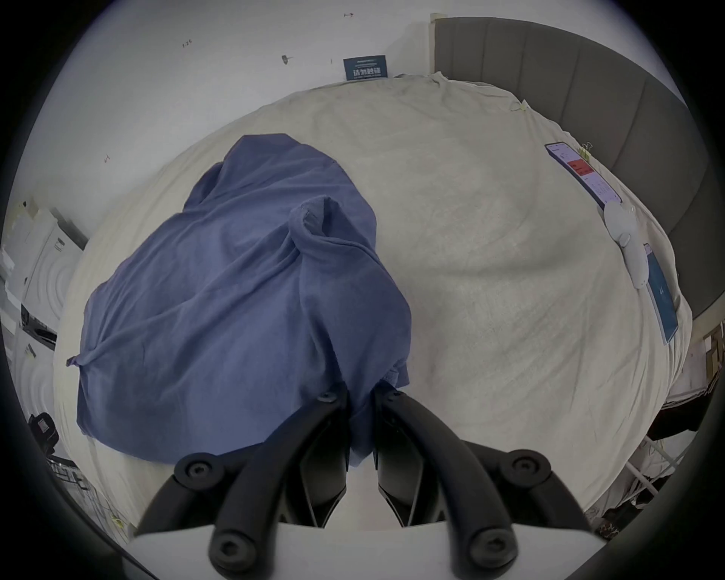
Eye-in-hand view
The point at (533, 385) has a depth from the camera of 111mm.
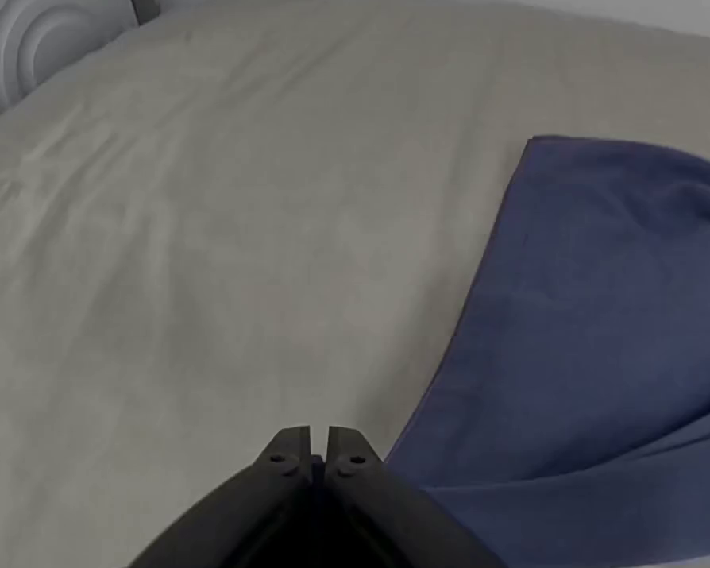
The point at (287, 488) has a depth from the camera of 84mm.
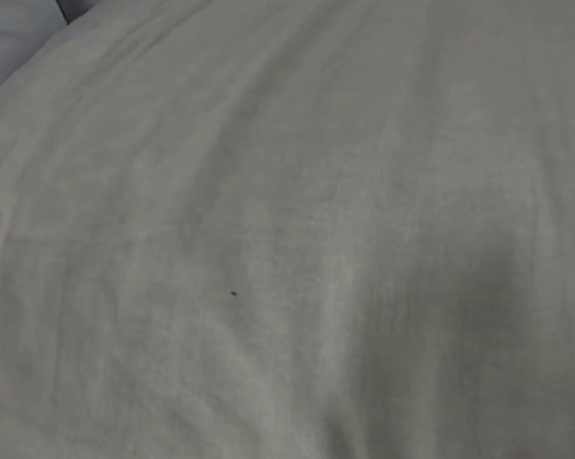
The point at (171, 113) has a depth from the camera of 300mm.
